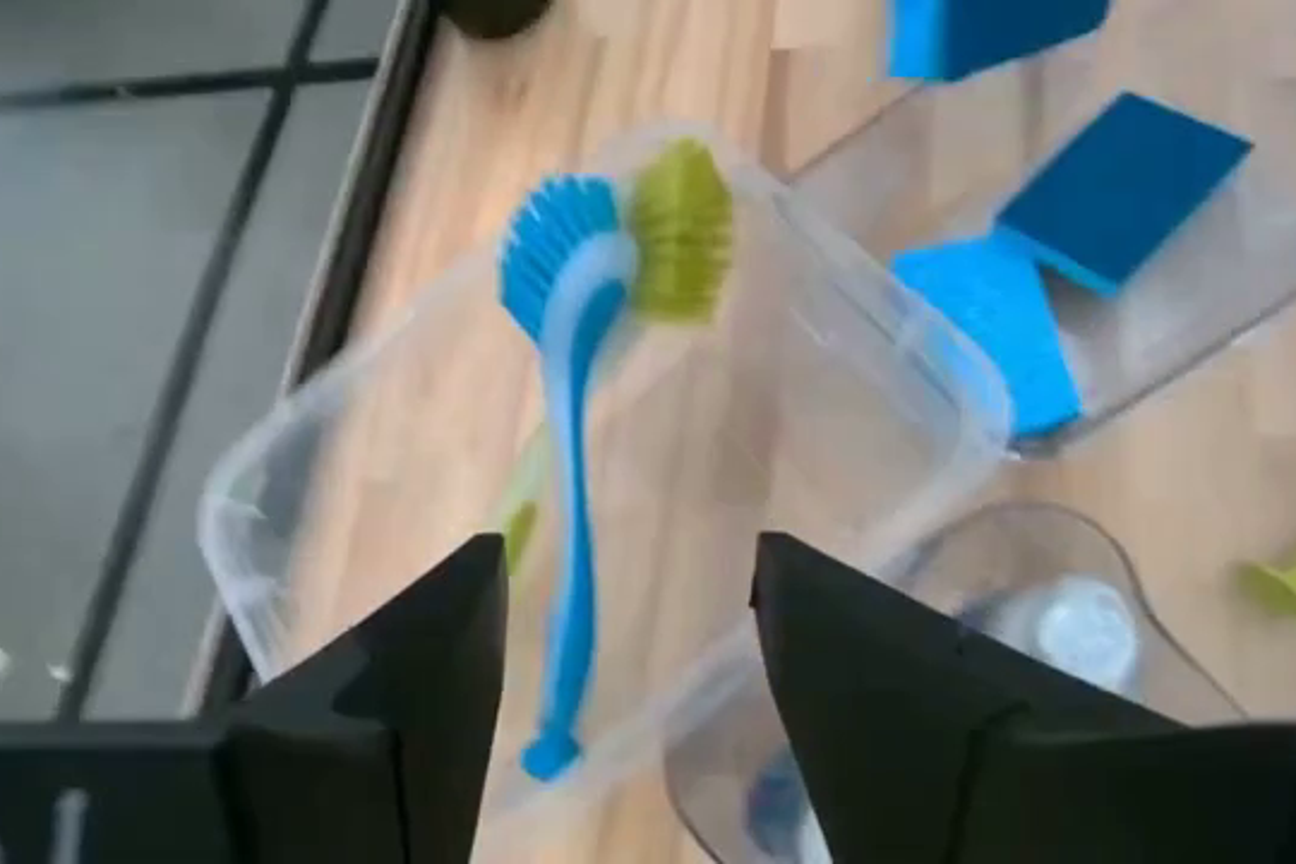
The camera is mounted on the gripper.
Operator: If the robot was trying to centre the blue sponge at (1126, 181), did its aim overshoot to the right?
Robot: No.
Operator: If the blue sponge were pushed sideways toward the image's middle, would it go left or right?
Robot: Left.
